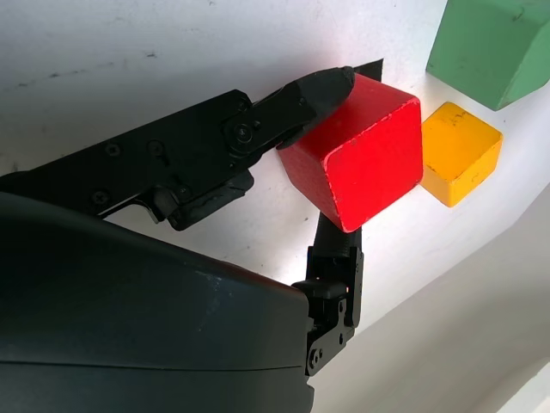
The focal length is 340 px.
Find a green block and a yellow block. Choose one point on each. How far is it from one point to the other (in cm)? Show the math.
Green block: at (491, 46), depth ≈ 15.7 cm
Yellow block: at (461, 145), depth ≈ 21.5 cm
Offset in the image plane ≈ 3.9 cm
Depth offset = 21.5 - 15.7 = 5.8 cm
Distance = √(offset in the image plane² + depth offset²) = √(3.9² + 5.8²) = 7.0 cm
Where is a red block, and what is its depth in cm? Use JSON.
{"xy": [357, 163], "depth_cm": 12.3}
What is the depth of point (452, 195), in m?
0.228
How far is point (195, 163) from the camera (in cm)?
8.3
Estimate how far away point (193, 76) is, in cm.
12.1
